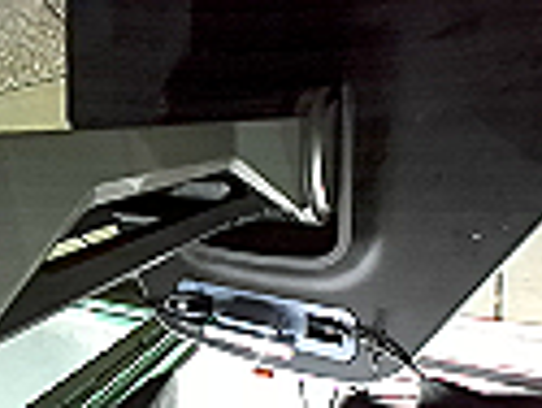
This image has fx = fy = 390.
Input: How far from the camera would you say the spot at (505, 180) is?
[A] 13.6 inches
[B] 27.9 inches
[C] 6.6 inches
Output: A
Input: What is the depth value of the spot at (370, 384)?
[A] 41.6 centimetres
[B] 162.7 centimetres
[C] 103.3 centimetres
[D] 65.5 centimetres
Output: A
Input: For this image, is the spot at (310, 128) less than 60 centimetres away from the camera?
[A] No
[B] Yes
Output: B
